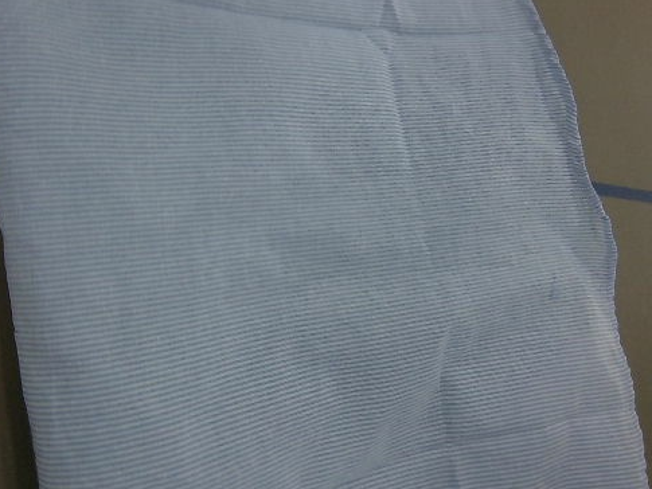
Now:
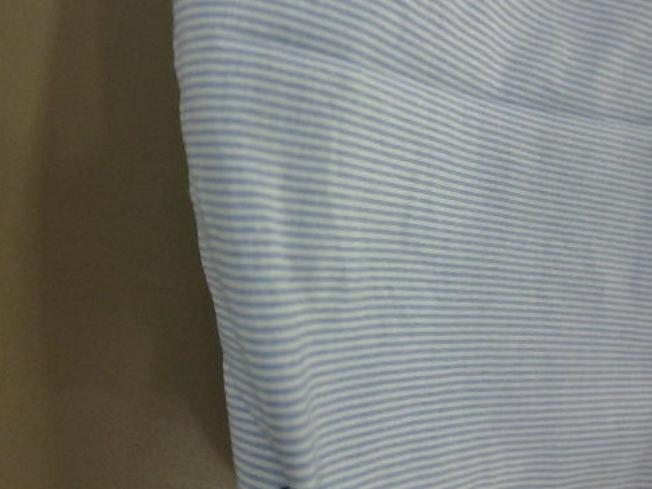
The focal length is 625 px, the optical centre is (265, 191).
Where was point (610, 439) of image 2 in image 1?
out of view
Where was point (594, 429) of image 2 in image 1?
out of view
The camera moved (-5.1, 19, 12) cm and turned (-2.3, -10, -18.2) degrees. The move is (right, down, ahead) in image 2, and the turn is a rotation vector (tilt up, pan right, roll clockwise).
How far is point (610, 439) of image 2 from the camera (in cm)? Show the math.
In image 1: out of view, so can't triangulate
Estimated depth ≈ 20.6 cm
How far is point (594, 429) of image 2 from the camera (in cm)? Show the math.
In image 1: out of view, so can't triangulate
Estimated depth ≈ 20.3 cm
